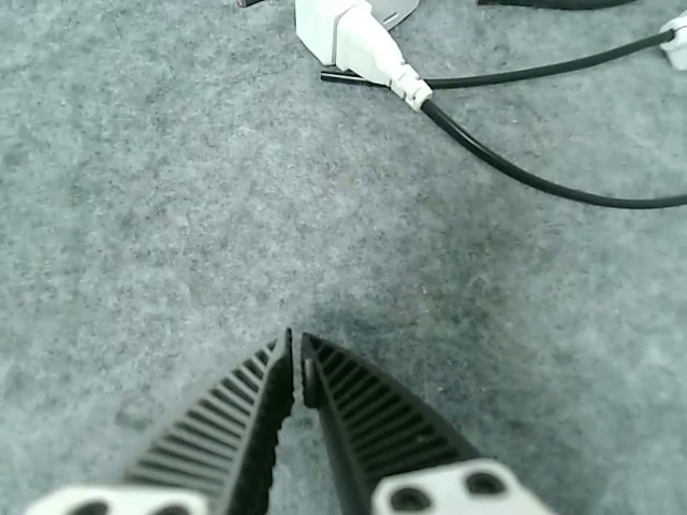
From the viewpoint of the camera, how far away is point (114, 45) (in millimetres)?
168

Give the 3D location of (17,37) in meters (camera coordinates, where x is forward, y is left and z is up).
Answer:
(0.169, 0.114, 0.078)

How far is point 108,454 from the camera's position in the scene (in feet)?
0.461

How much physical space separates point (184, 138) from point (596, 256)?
0.452 feet

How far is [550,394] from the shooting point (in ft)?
0.471

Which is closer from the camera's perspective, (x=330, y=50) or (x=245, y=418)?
(x=245, y=418)

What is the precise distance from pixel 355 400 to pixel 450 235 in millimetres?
72

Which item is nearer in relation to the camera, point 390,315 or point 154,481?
point 154,481

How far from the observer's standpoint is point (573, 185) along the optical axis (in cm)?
15.5

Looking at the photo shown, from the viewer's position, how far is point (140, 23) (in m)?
0.170

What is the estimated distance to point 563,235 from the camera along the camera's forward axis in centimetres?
15.3

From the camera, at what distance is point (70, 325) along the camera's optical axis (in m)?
0.149

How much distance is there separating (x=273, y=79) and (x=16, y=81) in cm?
8.8

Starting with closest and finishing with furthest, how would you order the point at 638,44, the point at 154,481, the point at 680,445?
the point at 154,481
the point at 680,445
the point at 638,44

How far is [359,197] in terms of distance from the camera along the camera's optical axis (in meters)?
0.157

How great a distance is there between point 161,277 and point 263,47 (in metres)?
0.086

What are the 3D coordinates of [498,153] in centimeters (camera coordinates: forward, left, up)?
(15.7, -5.1, 3.4)

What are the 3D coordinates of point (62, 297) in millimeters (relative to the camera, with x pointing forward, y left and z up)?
(150, 86, -12)

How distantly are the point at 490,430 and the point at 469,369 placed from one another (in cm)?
1.8

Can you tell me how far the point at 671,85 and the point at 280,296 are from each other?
0.485 ft

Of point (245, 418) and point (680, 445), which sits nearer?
point (245, 418)

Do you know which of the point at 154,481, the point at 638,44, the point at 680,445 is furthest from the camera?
the point at 638,44

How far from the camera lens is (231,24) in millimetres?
170
